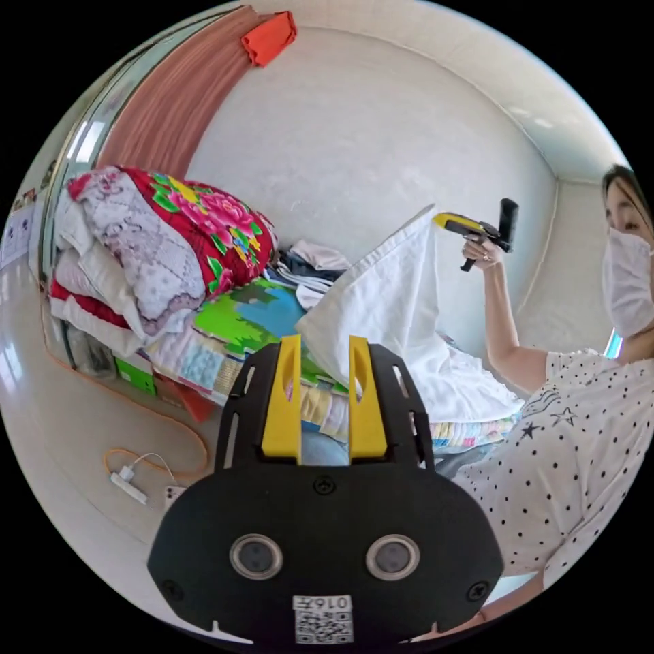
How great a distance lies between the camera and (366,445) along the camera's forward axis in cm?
6.3

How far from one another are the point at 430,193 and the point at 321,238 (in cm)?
104.4

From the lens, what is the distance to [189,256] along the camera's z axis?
41.5 cm

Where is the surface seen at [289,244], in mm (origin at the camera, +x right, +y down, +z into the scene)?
(-330, -725, 1430)

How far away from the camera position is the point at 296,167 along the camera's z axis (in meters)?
1.124

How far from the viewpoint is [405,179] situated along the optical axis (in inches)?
47.10

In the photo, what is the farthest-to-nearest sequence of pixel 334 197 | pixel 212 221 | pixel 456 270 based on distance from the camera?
pixel 456 270 → pixel 334 197 → pixel 212 221

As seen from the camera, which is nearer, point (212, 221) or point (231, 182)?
point (212, 221)

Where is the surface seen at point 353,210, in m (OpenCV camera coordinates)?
(0.180, -0.970, 1.326)

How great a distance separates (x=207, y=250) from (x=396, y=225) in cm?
137.2

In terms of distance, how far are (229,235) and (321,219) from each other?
0.875 meters

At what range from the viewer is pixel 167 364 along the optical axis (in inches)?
15.45

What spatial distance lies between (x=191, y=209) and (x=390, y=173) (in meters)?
1.448

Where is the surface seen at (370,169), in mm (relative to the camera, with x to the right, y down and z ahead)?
(312, -1281, 1158)

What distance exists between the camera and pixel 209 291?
50.8 centimetres

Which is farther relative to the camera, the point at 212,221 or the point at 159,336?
the point at 212,221

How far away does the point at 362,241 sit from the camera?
145.3 centimetres

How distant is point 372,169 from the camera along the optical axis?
1.155 meters

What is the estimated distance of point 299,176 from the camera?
116.6 cm

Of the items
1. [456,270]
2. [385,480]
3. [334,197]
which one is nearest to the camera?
[385,480]

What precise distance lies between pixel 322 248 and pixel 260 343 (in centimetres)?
104.5

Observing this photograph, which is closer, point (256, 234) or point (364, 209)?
point (256, 234)

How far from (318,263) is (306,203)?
2.175ft
